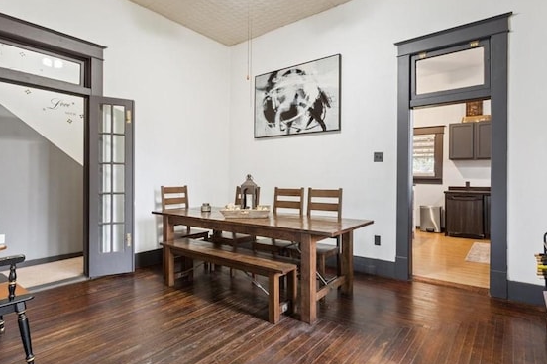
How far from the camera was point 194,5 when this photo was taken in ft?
13.8

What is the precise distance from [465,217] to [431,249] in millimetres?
1529

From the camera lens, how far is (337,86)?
13.6 ft

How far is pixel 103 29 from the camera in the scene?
3.88 metres

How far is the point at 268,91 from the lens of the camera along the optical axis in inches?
194

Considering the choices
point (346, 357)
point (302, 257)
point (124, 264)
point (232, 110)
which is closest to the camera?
point (346, 357)

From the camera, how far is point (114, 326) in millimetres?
2545

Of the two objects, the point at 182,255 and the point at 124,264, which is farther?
the point at 124,264

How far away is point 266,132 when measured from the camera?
16.3 feet

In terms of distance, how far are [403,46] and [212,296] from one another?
136 inches

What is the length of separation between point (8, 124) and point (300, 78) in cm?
395

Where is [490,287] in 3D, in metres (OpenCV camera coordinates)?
(2.13, 1.03, 3.10)

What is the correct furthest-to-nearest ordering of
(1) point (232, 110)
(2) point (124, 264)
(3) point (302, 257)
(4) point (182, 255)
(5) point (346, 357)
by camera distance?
(1) point (232, 110) → (2) point (124, 264) → (4) point (182, 255) → (3) point (302, 257) → (5) point (346, 357)

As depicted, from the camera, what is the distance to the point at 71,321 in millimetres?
2631

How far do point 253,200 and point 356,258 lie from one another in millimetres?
1624

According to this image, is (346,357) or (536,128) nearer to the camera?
(346,357)

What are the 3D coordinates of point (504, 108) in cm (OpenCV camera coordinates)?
(223, -71, 301)

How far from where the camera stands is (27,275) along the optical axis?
3863mm

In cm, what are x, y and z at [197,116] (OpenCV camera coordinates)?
(-118, -103, 500)

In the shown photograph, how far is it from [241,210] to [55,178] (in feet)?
10.3

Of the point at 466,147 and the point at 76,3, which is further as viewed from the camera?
the point at 466,147

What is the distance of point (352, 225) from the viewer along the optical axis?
2755mm

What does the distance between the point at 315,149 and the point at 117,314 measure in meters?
2.98
